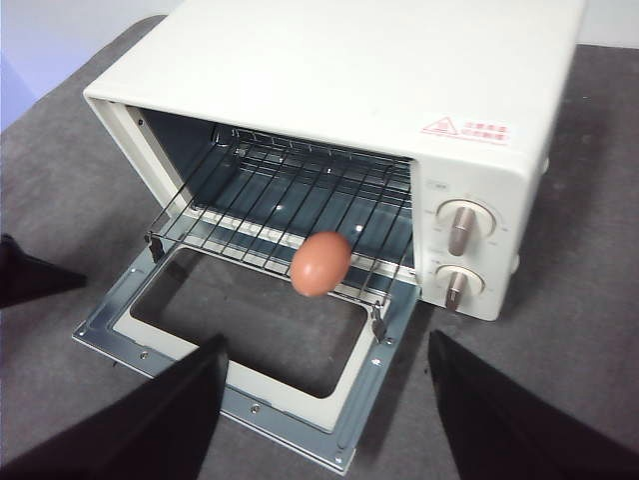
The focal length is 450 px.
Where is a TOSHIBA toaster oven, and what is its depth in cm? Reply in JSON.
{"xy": [384, 125], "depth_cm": 28.5}
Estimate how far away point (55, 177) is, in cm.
65.8
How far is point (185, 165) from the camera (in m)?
0.47
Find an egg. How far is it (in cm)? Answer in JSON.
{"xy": [320, 264], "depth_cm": 35.7}
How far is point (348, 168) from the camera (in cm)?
51.0
